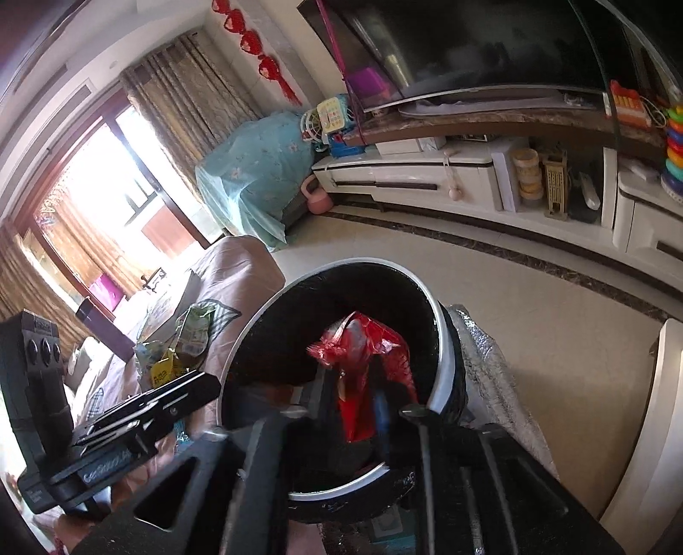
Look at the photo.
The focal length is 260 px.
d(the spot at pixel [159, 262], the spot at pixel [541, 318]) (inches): 163.2
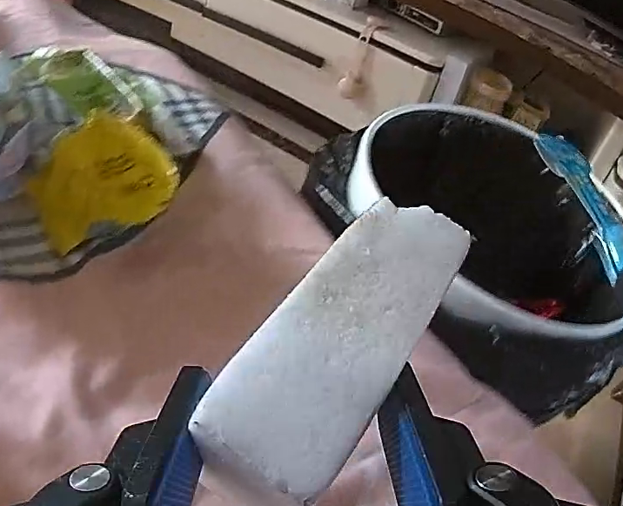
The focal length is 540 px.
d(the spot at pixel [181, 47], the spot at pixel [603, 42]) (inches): 41.6
